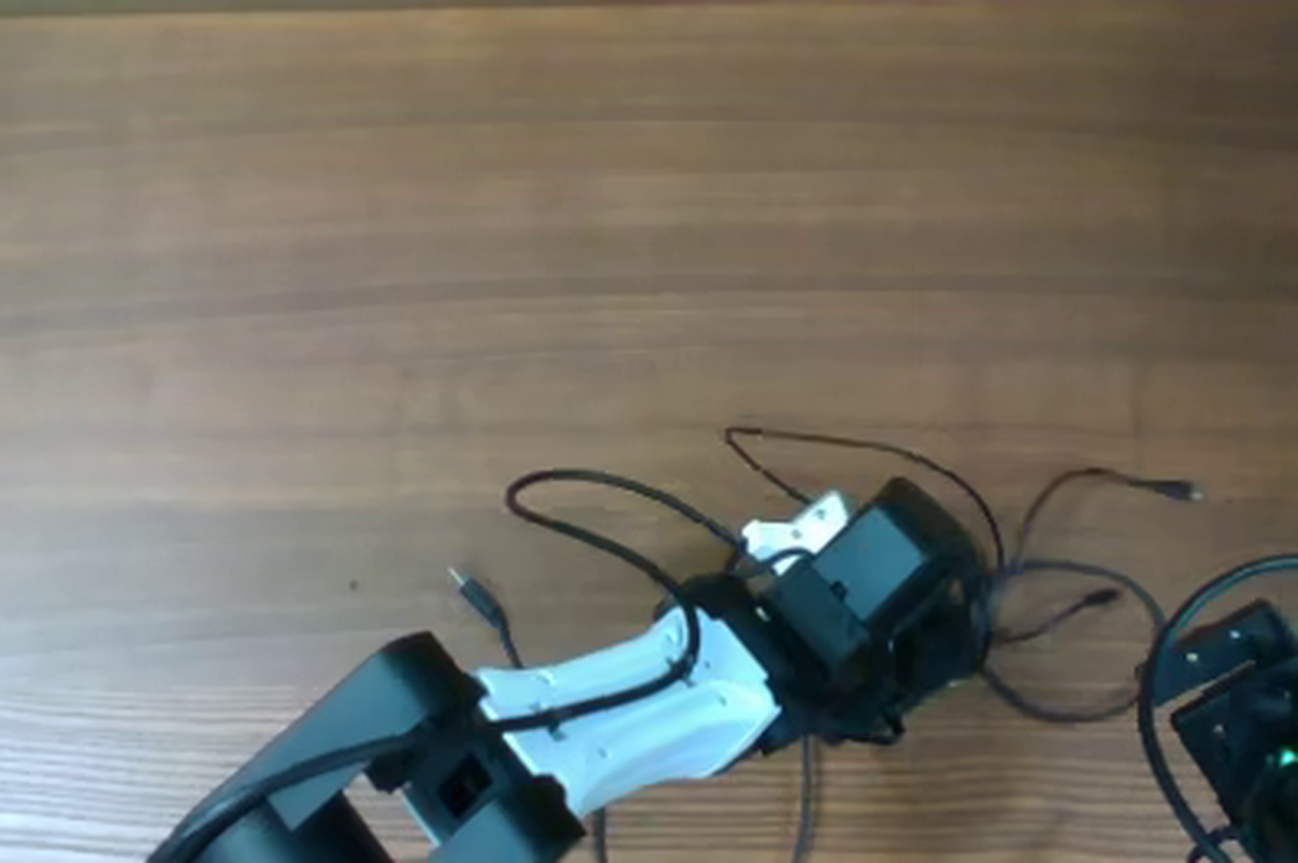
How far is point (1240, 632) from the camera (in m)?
0.679
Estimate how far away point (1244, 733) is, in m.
0.668
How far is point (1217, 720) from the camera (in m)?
0.668
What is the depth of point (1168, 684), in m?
0.695
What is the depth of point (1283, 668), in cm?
65.9
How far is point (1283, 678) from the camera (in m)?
0.660
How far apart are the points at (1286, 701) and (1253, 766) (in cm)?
3.8
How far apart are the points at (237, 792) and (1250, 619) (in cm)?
45.6
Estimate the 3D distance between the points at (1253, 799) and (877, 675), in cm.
19.2
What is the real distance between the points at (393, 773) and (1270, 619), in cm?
40.8
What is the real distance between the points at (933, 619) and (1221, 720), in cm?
16.8
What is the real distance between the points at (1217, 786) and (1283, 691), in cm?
5.1
